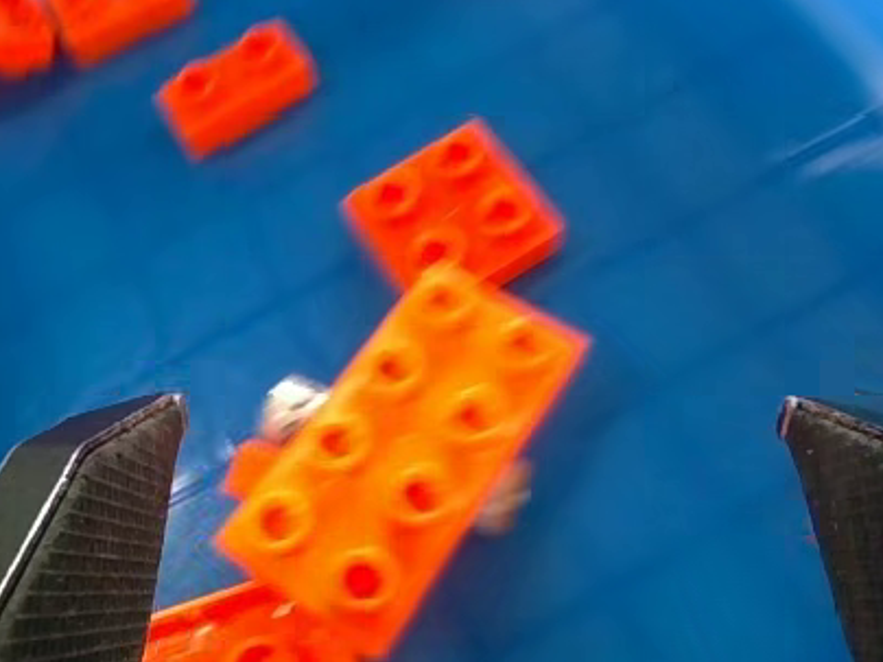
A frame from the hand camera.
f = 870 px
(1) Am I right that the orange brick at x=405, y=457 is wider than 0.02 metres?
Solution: yes
